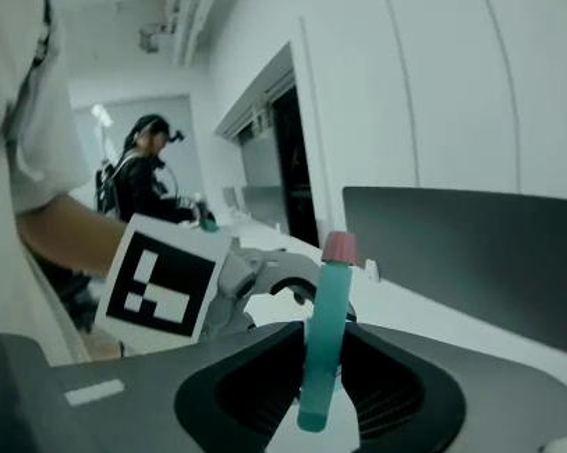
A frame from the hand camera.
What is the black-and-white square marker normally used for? It is normally used to help cameras track position and orientation.
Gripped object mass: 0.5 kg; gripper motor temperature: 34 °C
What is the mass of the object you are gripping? 0.5 kg
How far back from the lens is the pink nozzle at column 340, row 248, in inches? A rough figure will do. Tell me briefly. Maybe 4 in.
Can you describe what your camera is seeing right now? A black gripper is holding a slim tube-like object in front of a long white counter, with a robotic hand bearing a square marker beside it and a person wearing head-mounted gear in the background.
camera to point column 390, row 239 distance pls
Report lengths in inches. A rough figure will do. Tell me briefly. The depth is 17 in.
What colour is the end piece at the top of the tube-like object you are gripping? Pinkish red.
